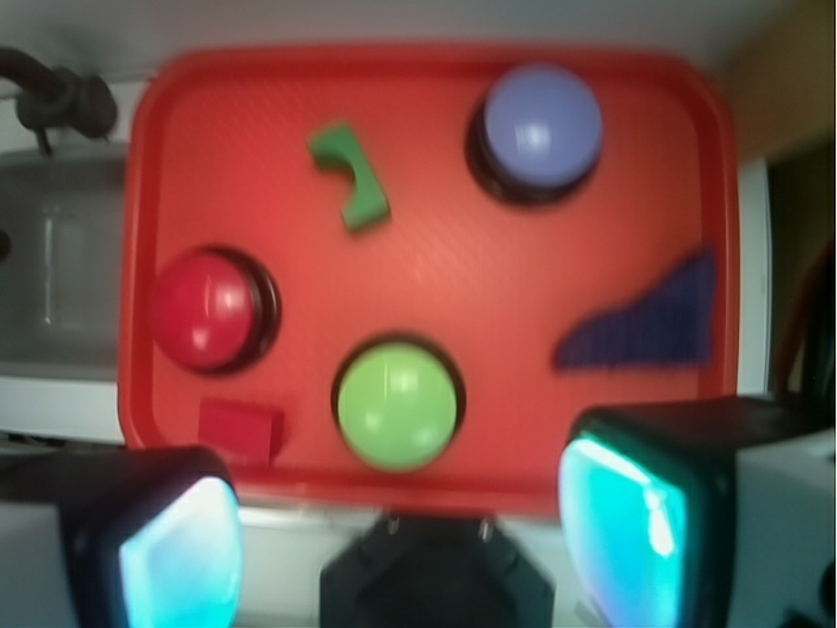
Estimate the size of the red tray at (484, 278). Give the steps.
Physical span ≈ 40.8 cm
Opposite edges: (124, 272), (738, 285)
Span in the image = sqrt((738 - 124)^2 + (285 - 272)^2) = 614 px
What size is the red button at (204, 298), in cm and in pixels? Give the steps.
Physical span ≈ 7.3 cm
Opposite edges: (204, 253), (204, 369)
Span in the image = 369 - 253 = 116 px
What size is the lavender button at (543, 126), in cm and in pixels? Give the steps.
Physical span ≈ 7.5 cm
Opposite edges: (543, 66), (543, 187)
Span in the image = 187 - 66 = 121 px
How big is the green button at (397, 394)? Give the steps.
Physical span ≈ 7.9 cm
Opposite edges: (397, 342), (397, 470)
Span in the image = 470 - 342 = 128 px
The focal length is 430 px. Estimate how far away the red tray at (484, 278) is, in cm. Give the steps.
Depth = focal length * physical span / span in the image = 430 * 40.8 / 614 = 28.6 cm
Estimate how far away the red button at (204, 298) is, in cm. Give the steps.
Depth = focal length * physical span / span in the image = 430 * 7.3 / 116 = 27.1 cm
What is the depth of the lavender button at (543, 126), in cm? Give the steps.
Depth = focal length * physical span / span in the image = 430 * 7.5 / 121 = 26.7 cm
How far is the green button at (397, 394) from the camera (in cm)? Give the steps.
Depth = focal length * physical span / span in the image = 430 * 7.9 / 128 = 26.5 cm
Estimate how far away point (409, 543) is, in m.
0.275
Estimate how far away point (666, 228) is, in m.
0.281
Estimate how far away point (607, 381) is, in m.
0.282
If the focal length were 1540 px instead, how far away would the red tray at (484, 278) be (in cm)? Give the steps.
Depth = focal length * physical span / span in the image = 1540 * 40.8 / 614 = 102.3 cm
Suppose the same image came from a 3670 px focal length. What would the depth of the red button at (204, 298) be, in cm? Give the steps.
Depth = focal length * physical span / span in the image = 3670 * 7.3 / 116 = 231.0 cm
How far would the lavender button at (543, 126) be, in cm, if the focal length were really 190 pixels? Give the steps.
Depth = focal length * physical span / span in the image = 190 * 7.5 / 121 = 11.8 cm
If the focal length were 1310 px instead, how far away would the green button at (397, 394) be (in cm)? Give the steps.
Depth = focal length * physical span / span in the image = 1310 * 7.9 / 128 = 80.9 cm
